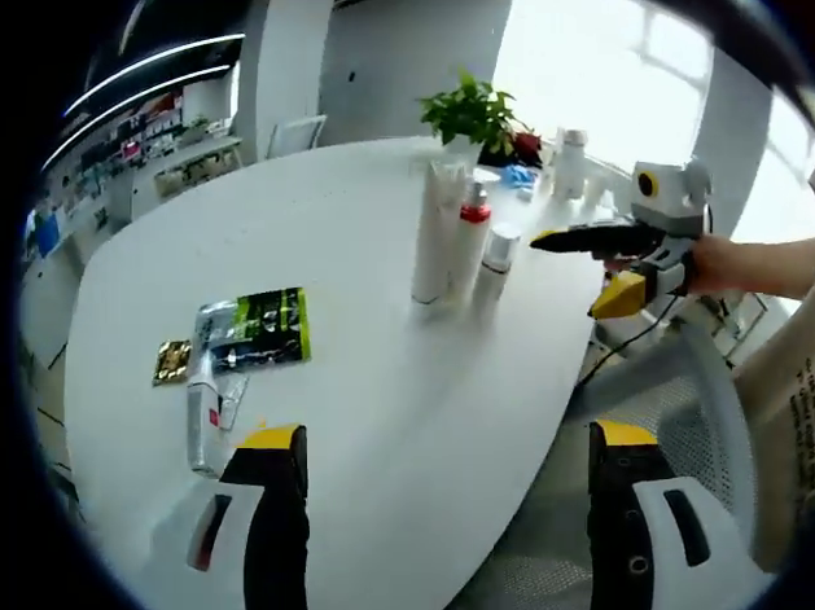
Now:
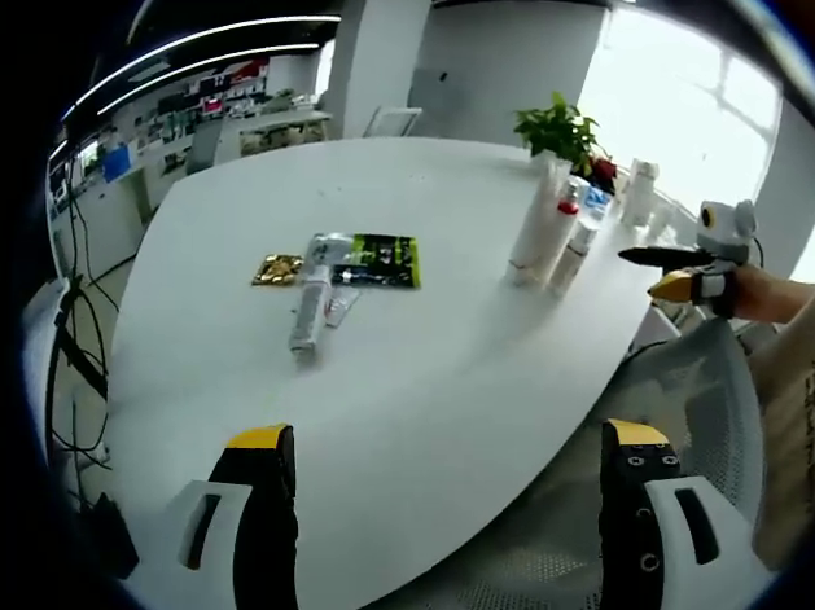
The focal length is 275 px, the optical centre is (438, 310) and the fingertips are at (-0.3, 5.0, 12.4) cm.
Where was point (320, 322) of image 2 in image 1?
[208, 435]
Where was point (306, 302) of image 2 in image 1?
[191, 413]
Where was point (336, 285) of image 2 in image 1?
[223, 374]
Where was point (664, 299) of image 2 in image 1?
[613, 318]
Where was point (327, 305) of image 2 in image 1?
[214, 407]
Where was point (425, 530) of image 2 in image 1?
out of view
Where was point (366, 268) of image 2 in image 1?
[251, 344]
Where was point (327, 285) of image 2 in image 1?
[207, 385]
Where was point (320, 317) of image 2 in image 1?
[207, 430]
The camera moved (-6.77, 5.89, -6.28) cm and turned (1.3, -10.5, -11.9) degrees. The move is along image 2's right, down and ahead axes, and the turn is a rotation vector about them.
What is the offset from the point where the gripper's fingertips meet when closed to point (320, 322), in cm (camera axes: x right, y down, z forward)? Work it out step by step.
Same point in image 1: (208, 435)
Lens distortion: too large to triangulate
Depth by eye ≈ 24.6 cm
Right of the camera ≈ -11.2 cm
Down from the camera ≈ 1.1 cm
From the fingertips = (right, down, depth) - fingertips = (-11.2, 1.1, 24.6) - (-0.3, 5.0, 12.4) = (-10.9, -3.9, 12.2) cm
Between the fingers? no
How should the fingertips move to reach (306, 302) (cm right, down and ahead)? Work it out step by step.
Same point in image 1: (191, 413)
Lens distortion: too large to triangulate
Depth by eye ≈ 25.0 cm
Right of the camera ≈ -13.1 cm
Down from the camera ≈ -0.8 cm
From the fingertips = (right, down, depth) - fingertips = (-13.1, -0.8, 25.0) - (-0.3, 5.0, 12.4) = (-12.8, -5.8, 12.6) cm
Between the fingers? no
